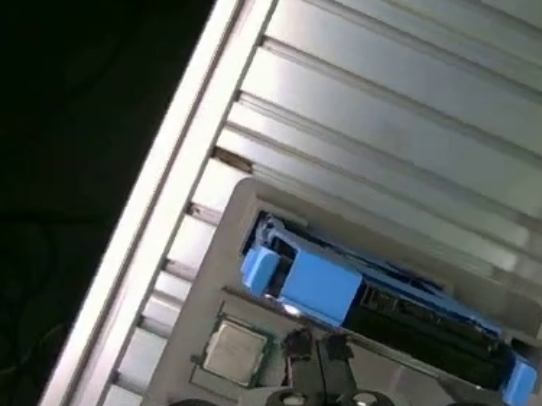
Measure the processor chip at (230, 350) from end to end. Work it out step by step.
Real size ≈ 3.5 cm
Endpoints: (208, 341), (260, 363)
Apparent size = √((260 - 208)² + (363 - 341)²) = 56 px
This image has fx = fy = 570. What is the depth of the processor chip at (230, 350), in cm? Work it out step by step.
Distance from the camera = focal length × real size / apparent size = 570 × 3.5 / 56 = 35.6 cm
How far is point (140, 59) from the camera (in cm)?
119.6
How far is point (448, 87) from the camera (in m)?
0.379
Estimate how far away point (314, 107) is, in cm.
37.7
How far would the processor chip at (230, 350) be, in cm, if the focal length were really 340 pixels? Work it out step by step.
Distance from the camera = focal length × real size / apparent size = 340 × 3.5 / 56 = 21.2 cm
